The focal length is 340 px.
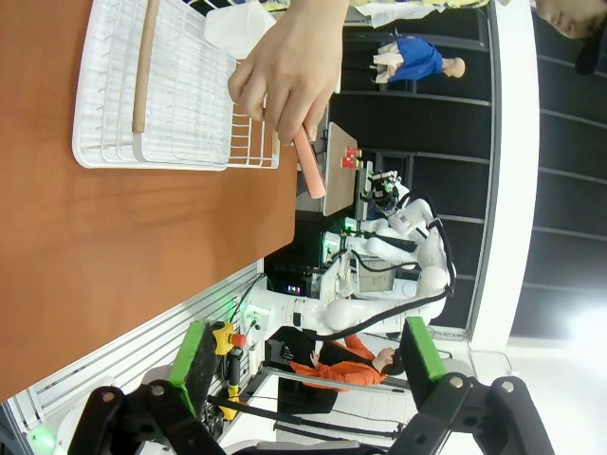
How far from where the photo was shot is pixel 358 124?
481.8 cm

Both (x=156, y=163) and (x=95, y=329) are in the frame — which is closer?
(x=95, y=329)

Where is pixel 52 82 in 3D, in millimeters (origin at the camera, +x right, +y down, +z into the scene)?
(-305, -185, 313)

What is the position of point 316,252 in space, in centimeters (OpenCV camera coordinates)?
(9.5, 12.4, 222.5)

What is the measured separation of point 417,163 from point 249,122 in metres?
4.28

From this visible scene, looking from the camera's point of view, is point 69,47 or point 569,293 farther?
point 569,293

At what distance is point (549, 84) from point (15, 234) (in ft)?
18.70

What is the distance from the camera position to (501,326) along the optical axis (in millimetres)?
4478

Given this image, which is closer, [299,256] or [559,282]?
[299,256]

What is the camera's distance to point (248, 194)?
0.92 meters

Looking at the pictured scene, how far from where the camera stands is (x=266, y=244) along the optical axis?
1080 millimetres

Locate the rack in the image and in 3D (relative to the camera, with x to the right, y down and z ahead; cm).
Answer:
(181, 105), at (-22.4, -23.8, 58.4)

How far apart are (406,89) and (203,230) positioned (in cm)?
464.7

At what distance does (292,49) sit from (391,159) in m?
4.72

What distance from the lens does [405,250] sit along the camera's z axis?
7.239 ft

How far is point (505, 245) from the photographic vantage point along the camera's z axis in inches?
171.34

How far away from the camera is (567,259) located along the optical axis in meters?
4.11

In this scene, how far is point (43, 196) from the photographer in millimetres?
333

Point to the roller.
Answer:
(308,171)
